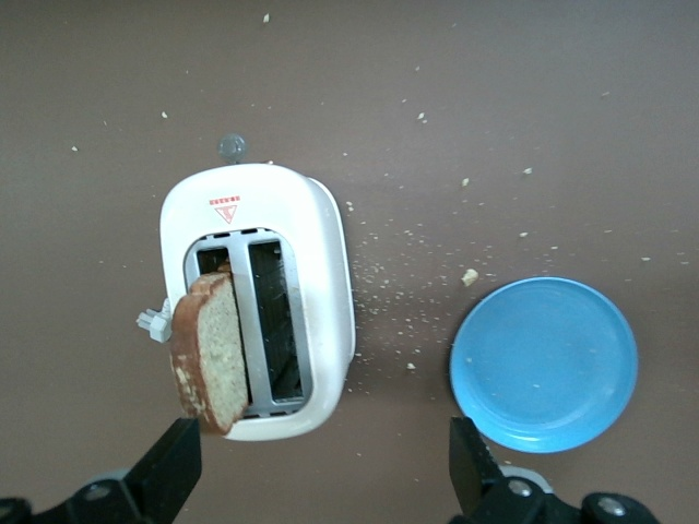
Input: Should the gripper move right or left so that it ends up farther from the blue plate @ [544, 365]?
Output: left
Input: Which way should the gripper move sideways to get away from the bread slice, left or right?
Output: right
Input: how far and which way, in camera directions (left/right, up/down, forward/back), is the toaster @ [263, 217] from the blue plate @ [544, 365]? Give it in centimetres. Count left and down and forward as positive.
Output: 28.4, -14.8, -15.6
